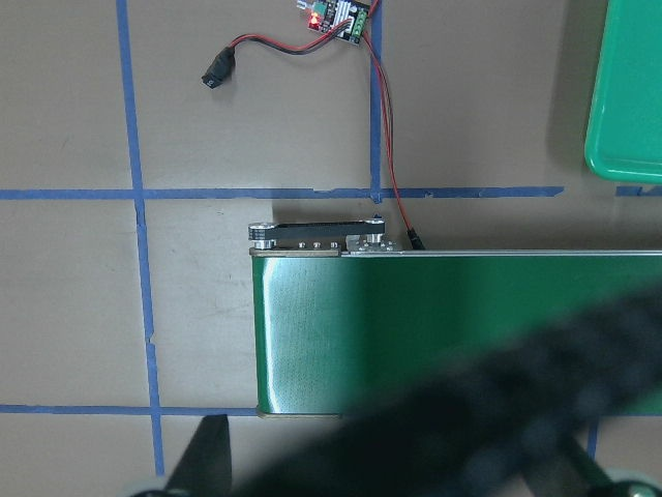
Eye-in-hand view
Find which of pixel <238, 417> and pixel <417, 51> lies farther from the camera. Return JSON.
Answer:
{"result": "pixel <238, 417>"}
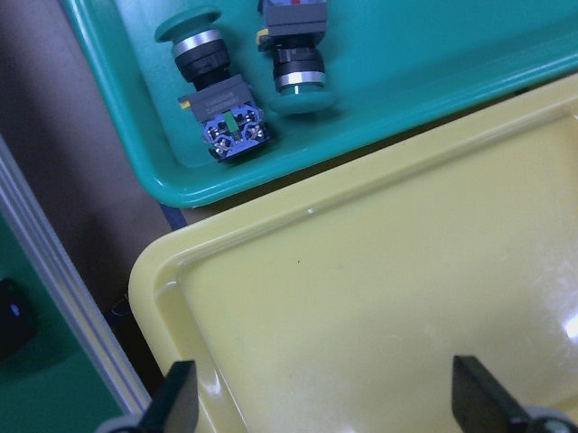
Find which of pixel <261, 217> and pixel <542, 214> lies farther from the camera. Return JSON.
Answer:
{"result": "pixel <542, 214>"}
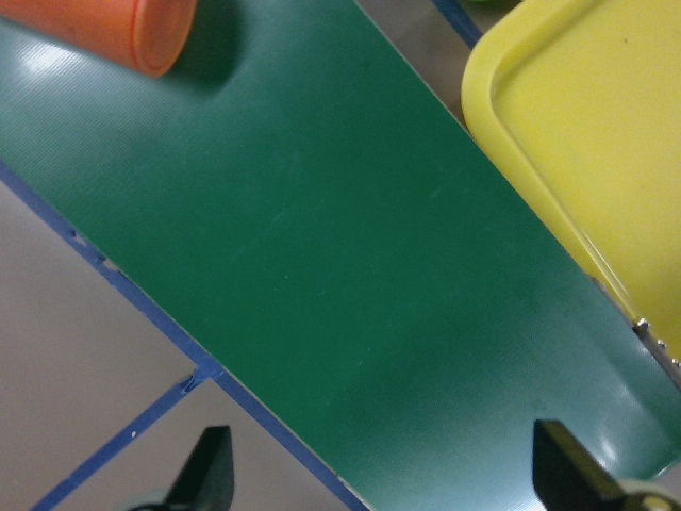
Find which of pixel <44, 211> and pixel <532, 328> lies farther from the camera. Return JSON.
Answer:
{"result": "pixel <44, 211>"}
